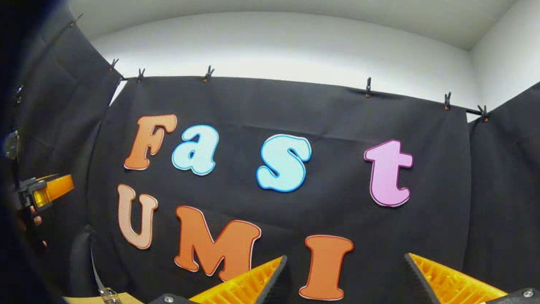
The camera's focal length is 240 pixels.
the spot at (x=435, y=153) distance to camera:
68 cm.
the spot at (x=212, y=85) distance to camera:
106 cm.
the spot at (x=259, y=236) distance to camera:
72 cm.
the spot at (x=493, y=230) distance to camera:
45 cm.
